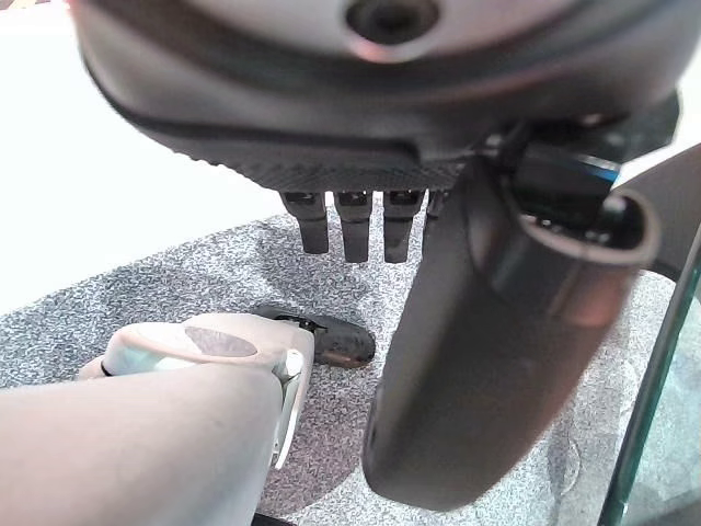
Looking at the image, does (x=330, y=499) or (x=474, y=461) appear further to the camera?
(x=330, y=499)

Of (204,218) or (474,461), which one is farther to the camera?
(204,218)

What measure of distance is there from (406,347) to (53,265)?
0.55 meters

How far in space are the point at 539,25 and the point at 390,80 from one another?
0.064ft

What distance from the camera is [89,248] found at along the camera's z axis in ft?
1.45

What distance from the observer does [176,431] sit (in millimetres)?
88

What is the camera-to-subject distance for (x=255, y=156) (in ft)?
0.21

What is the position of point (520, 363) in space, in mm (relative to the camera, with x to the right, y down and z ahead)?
(28, 15, 60)

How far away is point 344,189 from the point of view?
8.7cm

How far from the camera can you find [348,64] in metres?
0.05

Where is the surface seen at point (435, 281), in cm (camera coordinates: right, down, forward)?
(1.4, 0.1, 6.5)

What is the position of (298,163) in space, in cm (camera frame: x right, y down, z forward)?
(-1.4, -2.3, 6.8)

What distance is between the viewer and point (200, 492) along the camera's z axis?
0.08 metres

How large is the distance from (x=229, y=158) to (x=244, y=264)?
43.5cm

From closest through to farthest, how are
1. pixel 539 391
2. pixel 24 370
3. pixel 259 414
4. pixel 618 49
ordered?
1. pixel 618 49
2. pixel 539 391
3. pixel 259 414
4. pixel 24 370

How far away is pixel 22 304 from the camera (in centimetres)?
42.0

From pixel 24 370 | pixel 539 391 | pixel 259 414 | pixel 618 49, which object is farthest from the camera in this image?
pixel 24 370

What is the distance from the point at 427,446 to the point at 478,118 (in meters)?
0.07

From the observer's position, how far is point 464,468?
8.0cm

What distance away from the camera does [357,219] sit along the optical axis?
0.17 m

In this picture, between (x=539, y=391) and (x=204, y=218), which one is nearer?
(x=539, y=391)
